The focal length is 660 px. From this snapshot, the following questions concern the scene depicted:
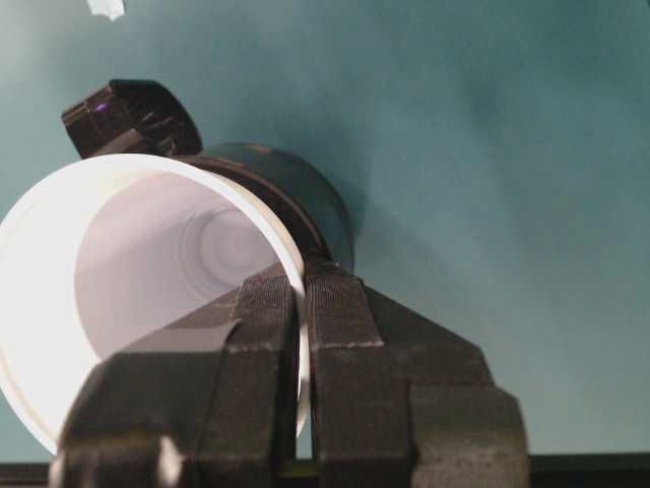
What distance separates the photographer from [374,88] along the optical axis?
0.220 metres

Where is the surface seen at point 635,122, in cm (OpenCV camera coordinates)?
(10.1, -4.2, 21.1)

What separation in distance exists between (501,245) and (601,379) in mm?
61

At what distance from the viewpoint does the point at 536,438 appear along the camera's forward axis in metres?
0.243

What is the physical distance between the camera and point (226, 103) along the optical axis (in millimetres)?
228

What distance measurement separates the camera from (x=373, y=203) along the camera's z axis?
23.0 cm

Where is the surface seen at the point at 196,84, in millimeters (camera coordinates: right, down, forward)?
(-43, -58, 228)

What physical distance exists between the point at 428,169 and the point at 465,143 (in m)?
0.015

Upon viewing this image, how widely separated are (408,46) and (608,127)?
0.070 metres

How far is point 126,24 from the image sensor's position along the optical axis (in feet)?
0.743

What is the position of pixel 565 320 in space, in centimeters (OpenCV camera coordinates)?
(8.5, 2.3, 23.1)

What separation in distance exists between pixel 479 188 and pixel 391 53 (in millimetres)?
54

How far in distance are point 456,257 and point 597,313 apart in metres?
0.052

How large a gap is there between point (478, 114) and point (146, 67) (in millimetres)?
115

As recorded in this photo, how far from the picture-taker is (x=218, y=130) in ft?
0.759

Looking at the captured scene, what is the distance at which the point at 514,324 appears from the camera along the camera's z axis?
9.21 inches

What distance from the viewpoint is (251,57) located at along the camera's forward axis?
223 millimetres

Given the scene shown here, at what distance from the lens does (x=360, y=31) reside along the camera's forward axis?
0.710ft
